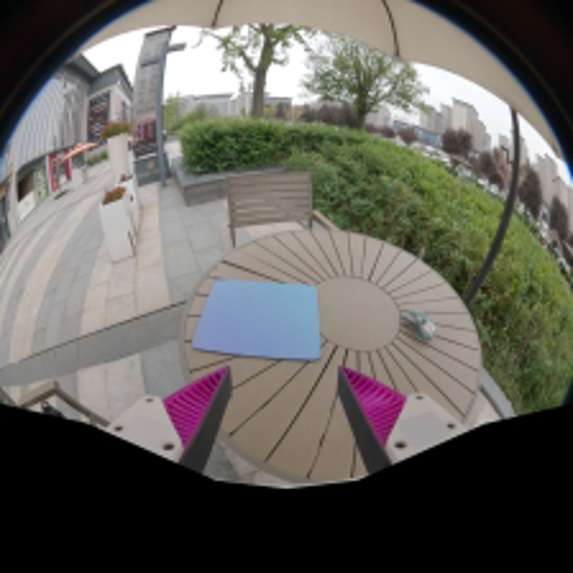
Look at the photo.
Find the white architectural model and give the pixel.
No white architectural model in this image
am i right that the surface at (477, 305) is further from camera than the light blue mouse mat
Yep
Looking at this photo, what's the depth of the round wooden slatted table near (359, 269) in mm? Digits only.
654
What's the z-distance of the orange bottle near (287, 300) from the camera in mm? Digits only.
Not in the image
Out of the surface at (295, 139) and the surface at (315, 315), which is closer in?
surface at (315, 315)
